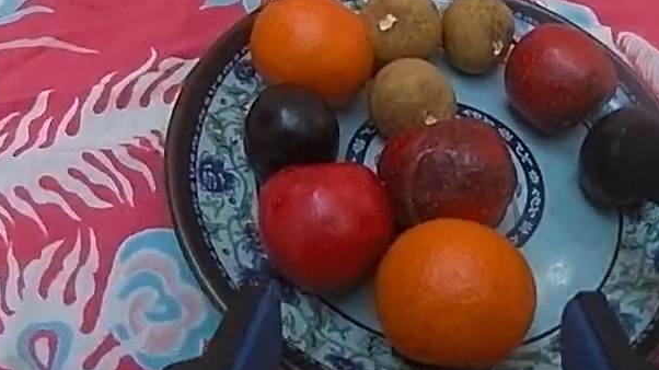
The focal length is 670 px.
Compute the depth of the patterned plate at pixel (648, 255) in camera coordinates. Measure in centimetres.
17.7 cm
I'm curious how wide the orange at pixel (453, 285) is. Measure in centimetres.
3.3 cm
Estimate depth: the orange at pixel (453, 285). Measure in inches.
5.1 in
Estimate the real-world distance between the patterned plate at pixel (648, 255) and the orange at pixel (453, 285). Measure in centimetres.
7.4 cm
